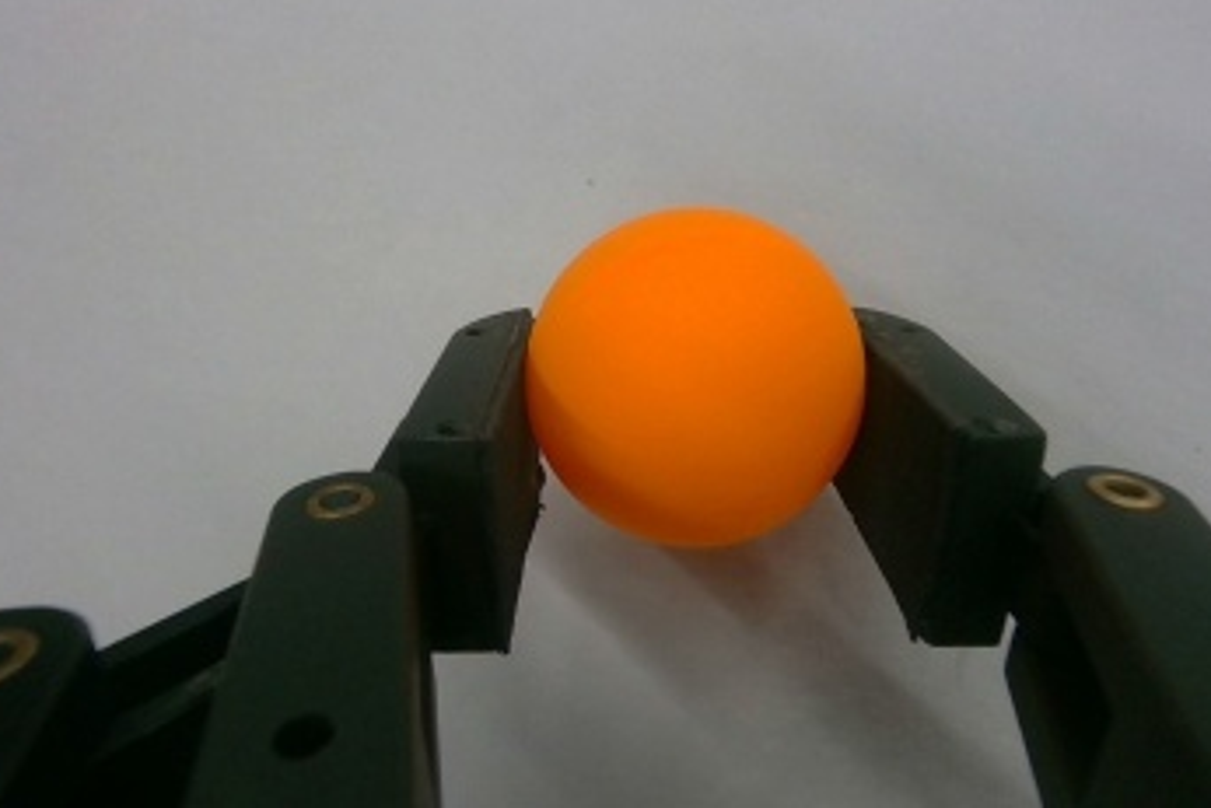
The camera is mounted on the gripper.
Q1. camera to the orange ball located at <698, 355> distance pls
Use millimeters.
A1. About 80 millimeters

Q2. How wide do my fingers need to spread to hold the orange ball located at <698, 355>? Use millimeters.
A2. About 39 millimeters

